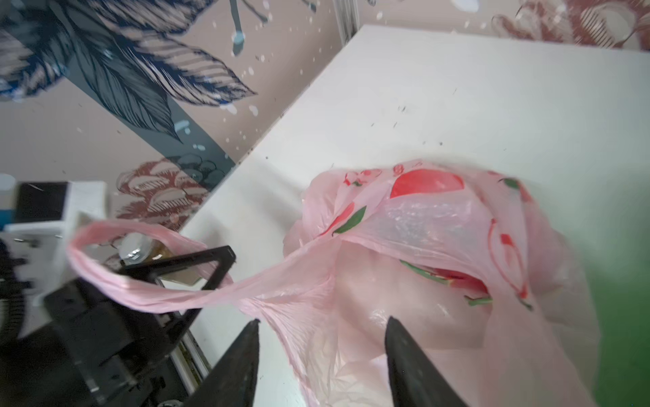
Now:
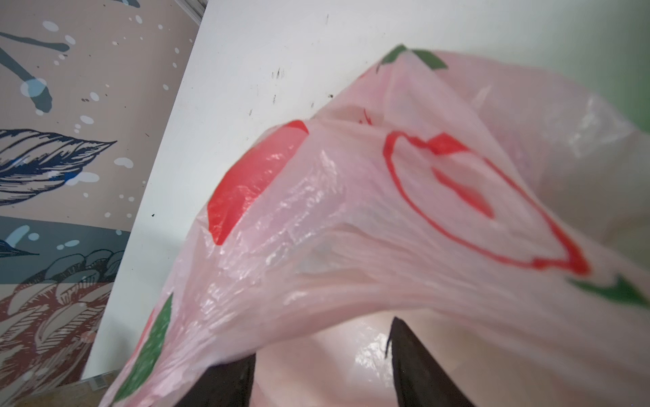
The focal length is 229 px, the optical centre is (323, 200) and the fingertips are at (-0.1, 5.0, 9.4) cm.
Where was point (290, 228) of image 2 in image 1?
[430, 216]
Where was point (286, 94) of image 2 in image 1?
[406, 126]
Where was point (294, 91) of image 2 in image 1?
[412, 127]
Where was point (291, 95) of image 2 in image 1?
[409, 129]
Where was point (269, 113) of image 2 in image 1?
[388, 132]
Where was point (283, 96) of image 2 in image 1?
[403, 126]
